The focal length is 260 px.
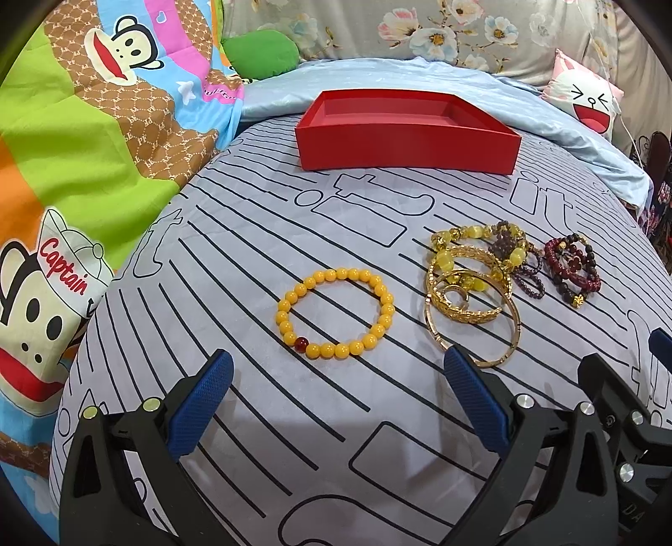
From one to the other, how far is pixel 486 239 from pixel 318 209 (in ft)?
0.45

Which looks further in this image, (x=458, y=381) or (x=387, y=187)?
(x=387, y=187)

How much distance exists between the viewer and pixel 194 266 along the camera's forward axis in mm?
181

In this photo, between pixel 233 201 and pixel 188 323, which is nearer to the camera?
pixel 188 323

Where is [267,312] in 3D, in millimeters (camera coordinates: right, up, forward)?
(-41, -24, 150)

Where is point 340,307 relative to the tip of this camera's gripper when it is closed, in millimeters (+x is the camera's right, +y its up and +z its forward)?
(3, 15, 18)

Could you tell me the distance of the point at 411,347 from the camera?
5.03 inches

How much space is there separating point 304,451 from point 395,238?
0.15 meters

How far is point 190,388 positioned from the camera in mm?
78

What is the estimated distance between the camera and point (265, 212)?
0.709 ft

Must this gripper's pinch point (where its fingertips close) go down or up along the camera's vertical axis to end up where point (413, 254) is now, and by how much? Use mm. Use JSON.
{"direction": "up", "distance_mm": 47}

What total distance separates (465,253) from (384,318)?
80mm

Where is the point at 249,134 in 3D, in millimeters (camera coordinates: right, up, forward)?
(-148, 236, 378)

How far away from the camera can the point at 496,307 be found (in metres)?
0.14

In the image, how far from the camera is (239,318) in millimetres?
149

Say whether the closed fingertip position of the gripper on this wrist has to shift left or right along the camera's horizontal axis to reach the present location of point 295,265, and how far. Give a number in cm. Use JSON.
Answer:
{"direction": "left", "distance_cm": 2.7}

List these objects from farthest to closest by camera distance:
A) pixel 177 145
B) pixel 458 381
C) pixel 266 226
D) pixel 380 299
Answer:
1. pixel 177 145
2. pixel 266 226
3. pixel 380 299
4. pixel 458 381

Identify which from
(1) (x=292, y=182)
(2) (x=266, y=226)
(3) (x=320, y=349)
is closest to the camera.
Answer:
(3) (x=320, y=349)

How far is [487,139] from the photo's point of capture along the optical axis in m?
0.20

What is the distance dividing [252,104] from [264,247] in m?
0.40

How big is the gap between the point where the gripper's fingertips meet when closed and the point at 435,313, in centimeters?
5.9

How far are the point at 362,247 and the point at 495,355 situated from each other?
112 mm

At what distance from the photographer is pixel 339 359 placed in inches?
5.02

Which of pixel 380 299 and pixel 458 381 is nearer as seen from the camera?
pixel 458 381

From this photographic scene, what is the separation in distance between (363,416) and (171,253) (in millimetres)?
196

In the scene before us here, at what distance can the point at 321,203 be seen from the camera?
216 millimetres

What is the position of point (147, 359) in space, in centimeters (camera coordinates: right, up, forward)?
(-12.3, -5.7, 12.9)
